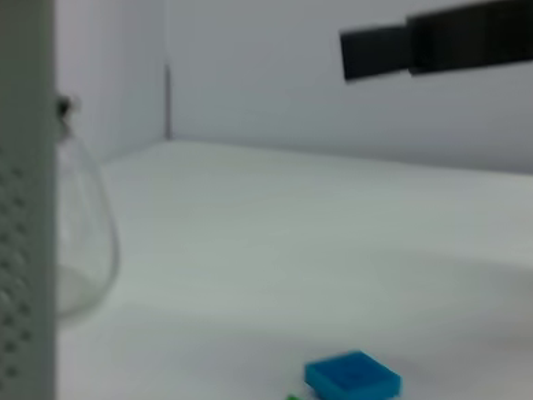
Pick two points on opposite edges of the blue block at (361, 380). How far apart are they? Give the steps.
True span ≈ 3.6 cm
Opposite edges: (317, 392), (393, 372)
Apparent span = √((393 - 317)² + (392 - 372)²) = 79 px
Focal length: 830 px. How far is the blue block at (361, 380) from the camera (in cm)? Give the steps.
Depth = focal length · true span / apparent span = 830 · 3.6 / 79 = 37.8 cm
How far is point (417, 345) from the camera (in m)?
0.433
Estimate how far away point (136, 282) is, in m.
0.515
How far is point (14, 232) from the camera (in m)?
0.286
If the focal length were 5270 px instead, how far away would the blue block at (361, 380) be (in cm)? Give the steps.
Depth = focal length · true span / apparent span = 5270 · 3.6 / 79 = 240.2 cm
